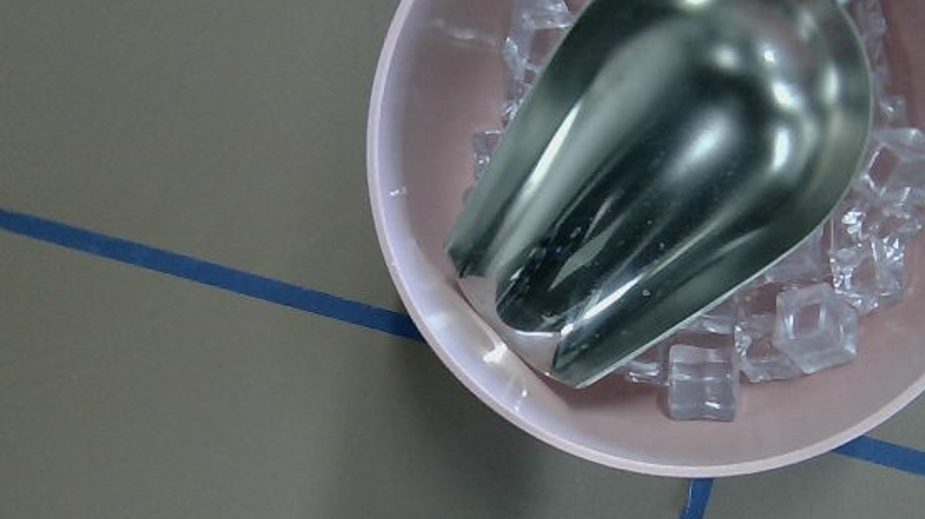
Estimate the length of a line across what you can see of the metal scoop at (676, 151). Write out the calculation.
Actual size ≈ 9.7 cm
Opposite edges: (547, 68), (805, 234)
Size in pixels = √((805 − 547)² + (234 − 68)²) = 307 px
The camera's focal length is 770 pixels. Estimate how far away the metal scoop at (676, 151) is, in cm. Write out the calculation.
Distance from the camera = focal length × actual size / size in pixels = 770 × 9.7 / 307 = 24.3 cm
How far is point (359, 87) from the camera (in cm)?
33.8
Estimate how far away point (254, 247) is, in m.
0.35
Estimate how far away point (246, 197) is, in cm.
34.6
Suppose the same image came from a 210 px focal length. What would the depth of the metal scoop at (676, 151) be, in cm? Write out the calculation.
Distance from the camera = focal length × actual size / size in pixels = 210 × 9.7 / 307 = 6.6 cm
